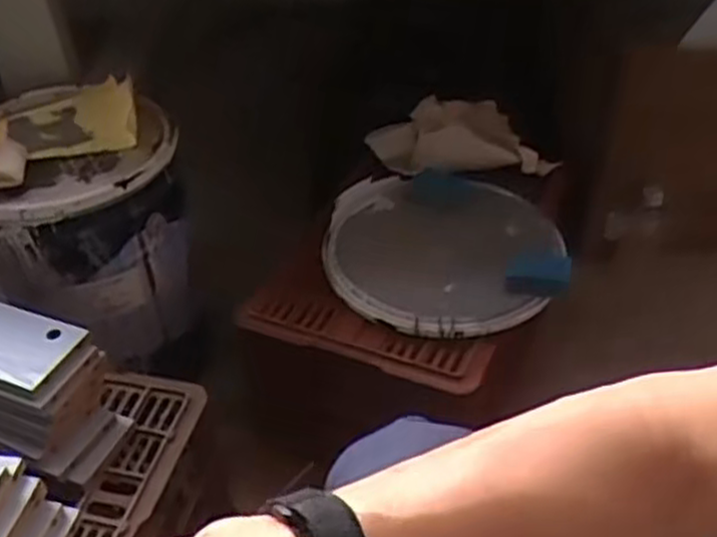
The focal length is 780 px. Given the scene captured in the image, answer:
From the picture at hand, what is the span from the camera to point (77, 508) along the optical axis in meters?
0.692

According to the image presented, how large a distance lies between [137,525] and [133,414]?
5.67 inches

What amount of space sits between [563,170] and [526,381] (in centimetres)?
40.6

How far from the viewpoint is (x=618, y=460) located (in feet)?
1.153

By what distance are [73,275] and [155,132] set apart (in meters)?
0.190

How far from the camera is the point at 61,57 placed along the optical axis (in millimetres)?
968

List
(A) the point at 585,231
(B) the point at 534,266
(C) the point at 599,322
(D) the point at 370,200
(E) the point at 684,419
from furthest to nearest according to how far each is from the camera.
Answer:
(C) the point at 599,322, (A) the point at 585,231, (D) the point at 370,200, (B) the point at 534,266, (E) the point at 684,419

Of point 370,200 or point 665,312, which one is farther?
point 665,312

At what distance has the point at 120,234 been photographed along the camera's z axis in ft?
2.898

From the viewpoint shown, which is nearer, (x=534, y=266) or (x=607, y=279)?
(x=534, y=266)

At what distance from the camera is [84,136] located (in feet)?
3.013

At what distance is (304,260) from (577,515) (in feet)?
3.315

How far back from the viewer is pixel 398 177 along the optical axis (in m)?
1.016

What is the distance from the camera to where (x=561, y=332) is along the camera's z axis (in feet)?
4.050

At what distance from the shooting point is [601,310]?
1.227 metres

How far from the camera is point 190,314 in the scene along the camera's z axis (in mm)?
1015

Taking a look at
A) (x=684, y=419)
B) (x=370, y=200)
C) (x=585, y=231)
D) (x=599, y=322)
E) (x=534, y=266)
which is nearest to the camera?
(x=684, y=419)

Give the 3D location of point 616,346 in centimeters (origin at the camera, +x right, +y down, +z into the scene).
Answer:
(41.7, 12.6, 126.9)

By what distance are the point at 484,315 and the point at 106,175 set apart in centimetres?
44.4

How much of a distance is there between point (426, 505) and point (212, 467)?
684 mm

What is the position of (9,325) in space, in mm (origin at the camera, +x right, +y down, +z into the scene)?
(-332, 54, 745)

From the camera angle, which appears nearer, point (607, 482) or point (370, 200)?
point (607, 482)

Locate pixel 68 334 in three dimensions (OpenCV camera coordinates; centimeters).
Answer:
(-27.1, 6.1, 73.2)
